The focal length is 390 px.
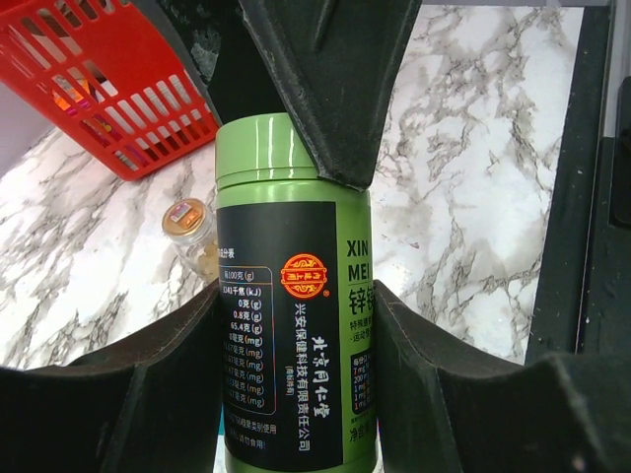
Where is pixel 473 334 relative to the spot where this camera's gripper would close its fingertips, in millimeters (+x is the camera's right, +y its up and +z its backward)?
(134, -58, -165)

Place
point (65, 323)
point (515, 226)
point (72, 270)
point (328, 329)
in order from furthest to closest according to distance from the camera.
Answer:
1. point (72, 270)
2. point (65, 323)
3. point (515, 226)
4. point (328, 329)

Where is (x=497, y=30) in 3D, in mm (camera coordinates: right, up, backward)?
(242, 285, -516)

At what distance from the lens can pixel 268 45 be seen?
94 millimetres

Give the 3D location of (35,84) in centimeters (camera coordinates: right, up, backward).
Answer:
(-25.9, 14.3, -34.9)

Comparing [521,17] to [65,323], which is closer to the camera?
[65,323]

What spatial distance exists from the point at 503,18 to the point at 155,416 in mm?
635

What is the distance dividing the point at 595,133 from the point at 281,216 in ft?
1.425

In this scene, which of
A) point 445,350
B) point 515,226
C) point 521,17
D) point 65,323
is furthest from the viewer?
point 521,17

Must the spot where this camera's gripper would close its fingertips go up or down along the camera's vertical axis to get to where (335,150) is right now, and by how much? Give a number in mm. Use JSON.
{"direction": "up", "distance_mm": 42}

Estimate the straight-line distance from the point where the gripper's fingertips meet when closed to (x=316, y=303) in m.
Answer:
0.047

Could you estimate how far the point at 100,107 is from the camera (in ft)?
1.290

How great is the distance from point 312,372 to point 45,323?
421mm

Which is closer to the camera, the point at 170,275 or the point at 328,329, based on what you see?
the point at 328,329

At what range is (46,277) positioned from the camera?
439 millimetres

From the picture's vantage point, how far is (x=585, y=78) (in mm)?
440

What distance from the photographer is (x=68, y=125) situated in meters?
0.391

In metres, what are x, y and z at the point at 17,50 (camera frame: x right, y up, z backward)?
(-0.256, 0.162, -0.325)

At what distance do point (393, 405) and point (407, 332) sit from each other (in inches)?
0.72

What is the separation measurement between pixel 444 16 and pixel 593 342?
0.483 metres

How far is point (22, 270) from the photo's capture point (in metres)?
0.453

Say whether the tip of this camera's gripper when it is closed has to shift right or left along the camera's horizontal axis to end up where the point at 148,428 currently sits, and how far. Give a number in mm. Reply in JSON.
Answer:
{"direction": "left", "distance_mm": 26}

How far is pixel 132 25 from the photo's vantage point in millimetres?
350

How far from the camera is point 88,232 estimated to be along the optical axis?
0.465m

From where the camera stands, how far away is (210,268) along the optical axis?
34.7cm

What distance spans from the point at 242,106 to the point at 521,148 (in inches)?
14.18

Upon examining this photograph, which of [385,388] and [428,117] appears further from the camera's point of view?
[428,117]
